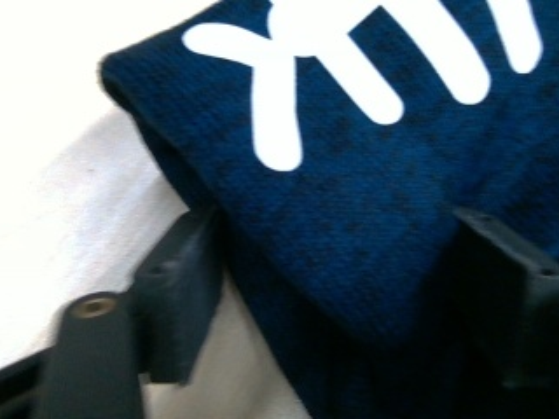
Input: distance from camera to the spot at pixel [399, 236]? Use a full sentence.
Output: In camera coordinates, the spot at pixel [399, 236] has a depth of 83 mm.
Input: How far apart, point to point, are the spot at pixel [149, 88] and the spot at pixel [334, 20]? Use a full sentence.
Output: Taking depth into account, the spot at pixel [149, 88] and the spot at pixel [334, 20] are 48 mm apart.
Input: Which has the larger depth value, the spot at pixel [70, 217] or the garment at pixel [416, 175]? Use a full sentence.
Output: Of the spot at pixel [70, 217] and the garment at pixel [416, 175], the one with the larger depth is the spot at pixel [70, 217].
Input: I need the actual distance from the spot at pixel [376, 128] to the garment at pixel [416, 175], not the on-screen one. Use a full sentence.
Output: The distance of the spot at pixel [376, 128] from the garment at pixel [416, 175] is about 15 mm.
